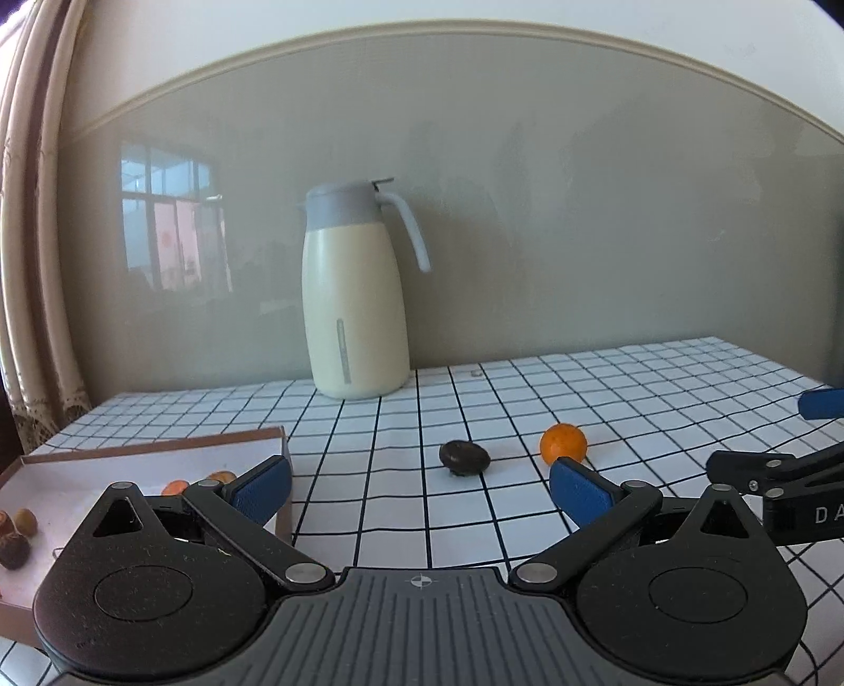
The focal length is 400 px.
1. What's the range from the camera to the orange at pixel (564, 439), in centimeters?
The orange at pixel (564, 439) sits 29.6 cm from the camera.
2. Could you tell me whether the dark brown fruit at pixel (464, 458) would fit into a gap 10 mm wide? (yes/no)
no
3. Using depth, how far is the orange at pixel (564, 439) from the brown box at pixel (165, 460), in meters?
A string stretched from the orange at pixel (564, 439) to the brown box at pixel (165, 460) would measure 0.347 m.
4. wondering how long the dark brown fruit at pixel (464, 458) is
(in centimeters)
The span of the dark brown fruit at pixel (464, 458) along its longest direction is 4.1 cm.
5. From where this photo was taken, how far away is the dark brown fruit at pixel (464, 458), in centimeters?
The dark brown fruit at pixel (464, 458) sits 30.5 cm from the camera.
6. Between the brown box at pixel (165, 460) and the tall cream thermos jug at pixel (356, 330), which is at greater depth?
Seen from the camera, of the brown box at pixel (165, 460) and the tall cream thermos jug at pixel (356, 330) the further one is the tall cream thermos jug.
